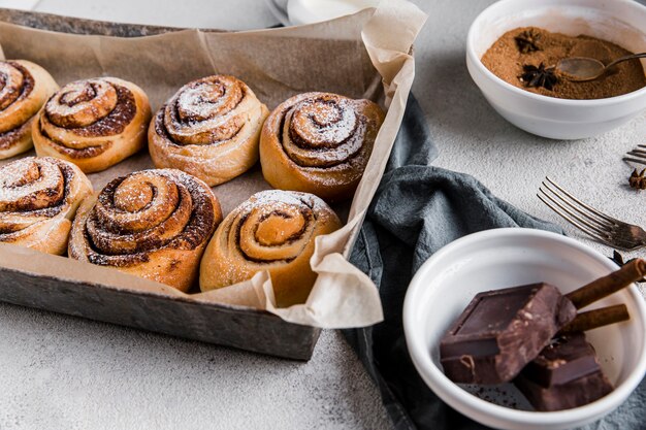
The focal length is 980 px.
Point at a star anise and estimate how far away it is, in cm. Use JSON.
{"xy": [539, 76], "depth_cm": 60.1}
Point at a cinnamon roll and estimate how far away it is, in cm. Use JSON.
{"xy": [148, 226], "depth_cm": 53.8}
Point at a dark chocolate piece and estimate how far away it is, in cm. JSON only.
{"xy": [503, 332], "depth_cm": 43.3}
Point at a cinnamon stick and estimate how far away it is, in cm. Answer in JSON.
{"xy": [596, 319], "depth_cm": 45.0}
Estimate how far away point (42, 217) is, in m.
0.559
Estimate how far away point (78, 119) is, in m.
0.605
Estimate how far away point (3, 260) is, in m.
0.499
